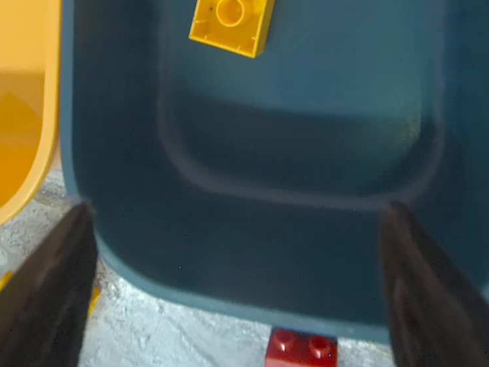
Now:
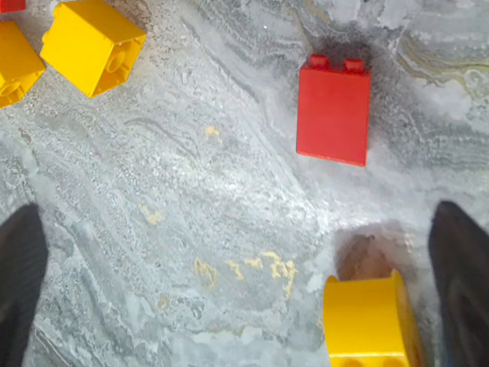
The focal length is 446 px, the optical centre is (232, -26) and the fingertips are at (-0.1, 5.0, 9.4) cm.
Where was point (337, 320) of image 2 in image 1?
out of view
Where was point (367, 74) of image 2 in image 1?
[334, 362]
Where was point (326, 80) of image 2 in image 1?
out of view
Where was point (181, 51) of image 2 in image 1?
[139, 313]
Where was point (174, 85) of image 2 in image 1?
[131, 351]
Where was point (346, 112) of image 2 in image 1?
out of view
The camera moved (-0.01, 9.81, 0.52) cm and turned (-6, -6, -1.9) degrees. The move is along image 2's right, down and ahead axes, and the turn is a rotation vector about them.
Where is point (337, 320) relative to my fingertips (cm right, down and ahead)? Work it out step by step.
Match in image 1: out of view, so can't triangulate
Depth ≈ 18.7 cm
Right of the camera ≈ 4.4 cm
Down from the camera ≈ 13.6 cm
From the fingertips = (right, down, depth) − fingertips = (4.4, 13.6, 18.7) − (-0.1, 5.0, 9.4) = (4.5, 8.6, 9.3) cm
Is that point where the fingertips would close? no
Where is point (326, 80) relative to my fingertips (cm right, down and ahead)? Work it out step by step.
Match in image 1: out of view, so can't triangulate
Depth ≈ 20.3 cm
Right of the camera ≈ 4.3 cm
Down from the camera ≈ 4.5 cm
From the fingertips = (right, down, depth) − fingertips = (4.3, 4.5, 20.3) − (-0.1, 5.0, 9.4) = (4.4, -0.5, 10.9) cm
Is that point where the fingertips would close? no
